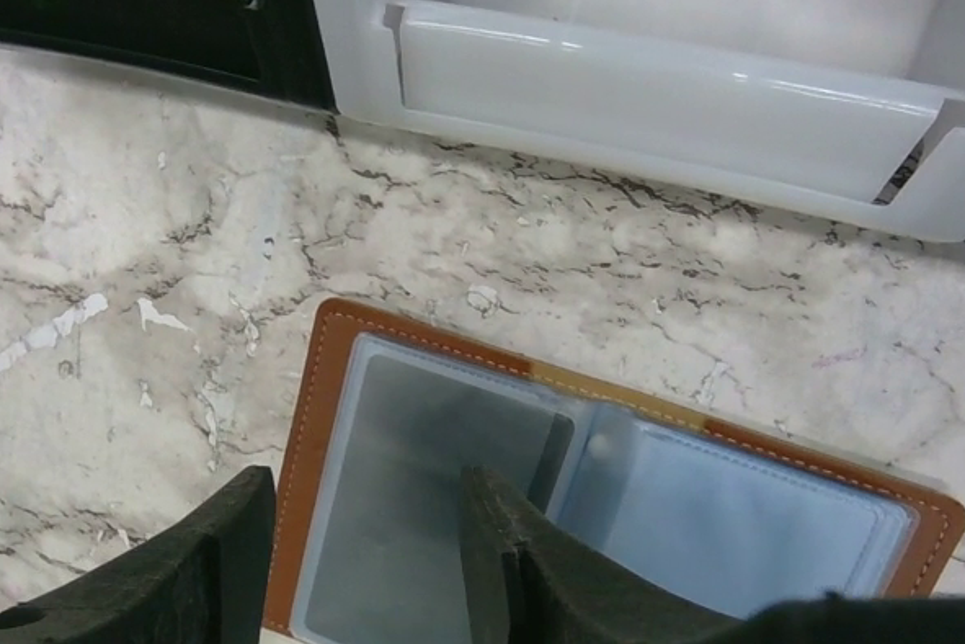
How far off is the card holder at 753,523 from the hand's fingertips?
9.2 centimeters
